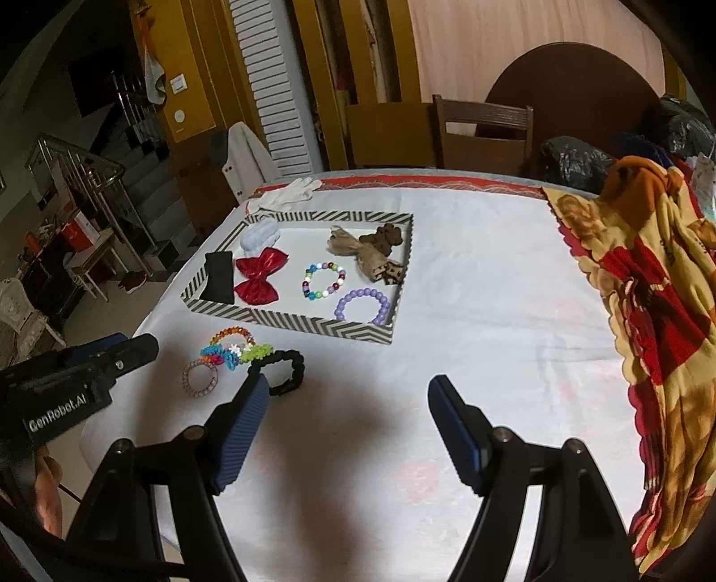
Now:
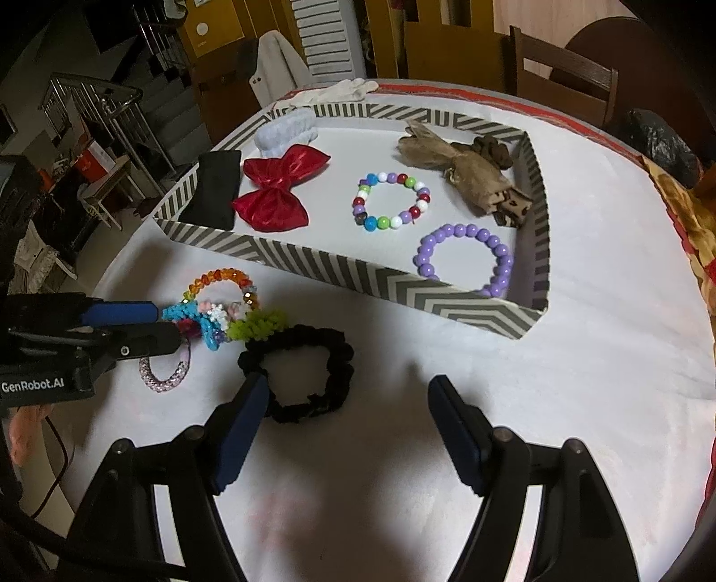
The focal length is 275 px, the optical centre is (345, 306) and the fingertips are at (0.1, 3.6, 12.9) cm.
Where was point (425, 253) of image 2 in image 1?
[340, 308]
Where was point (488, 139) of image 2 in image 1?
[385, 227]
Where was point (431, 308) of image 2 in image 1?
[341, 334]
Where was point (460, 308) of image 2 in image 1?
[353, 331]
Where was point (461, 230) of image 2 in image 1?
[361, 292]
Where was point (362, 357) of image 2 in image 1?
[309, 361]
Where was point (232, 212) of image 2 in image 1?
[232, 293]
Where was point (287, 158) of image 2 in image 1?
[262, 258]
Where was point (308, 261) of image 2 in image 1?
[279, 319]
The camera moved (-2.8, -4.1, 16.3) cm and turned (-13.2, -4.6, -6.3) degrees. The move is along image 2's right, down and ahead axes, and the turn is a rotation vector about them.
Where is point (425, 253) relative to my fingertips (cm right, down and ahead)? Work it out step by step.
In image 1: (340, 308)
Lens distortion: too large to triangulate
Estimated depth ≈ 17.4 cm
Right of the camera ≈ 5.3 cm
Down from the camera ≈ -3.5 cm
Offset = (right, down, depth) − fingertips = (5.3, -3.5, 17.4) − (0.1, 3.6, 12.9) = (5.2, -7.1, 4.5) cm
Between the fingers? no
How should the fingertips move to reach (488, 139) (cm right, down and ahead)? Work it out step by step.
In image 1: (385, 227)
Lens distortion: too large to triangulate
Estimated depth ≈ 20.9 cm
Right of the camera ≈ 14.3 cm
Down from the camera ≈ -16.7 cm
Offset = (right, down, depth) − fingertips = (14.3, -16.7, 20.9) − (0.1, 3.6, 12.9) = (14.2, -20.3, 8.0) cm
Between the fingers? no
